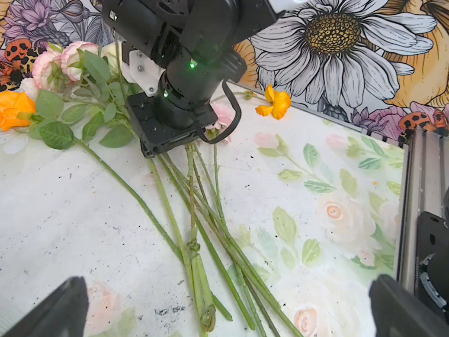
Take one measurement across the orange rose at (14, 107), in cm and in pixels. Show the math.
Real span ≈ 5.3 cm
Edge pixels: (12, 92), (18, 126)
Apparent span = √((18 - 12)² + (126 - 92)²) = 35 px
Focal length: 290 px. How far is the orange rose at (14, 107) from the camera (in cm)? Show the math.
Depth = focal length · real span / apparent span = 290 · 5.3 / 35 = 43.9 cm
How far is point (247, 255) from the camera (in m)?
0.363
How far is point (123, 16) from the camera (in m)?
0.272
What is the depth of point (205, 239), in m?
0.371
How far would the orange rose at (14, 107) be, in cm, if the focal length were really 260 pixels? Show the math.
Depth = focal length · real span / apparent span = 260 · 5.3 / 35 = 39.4 cm
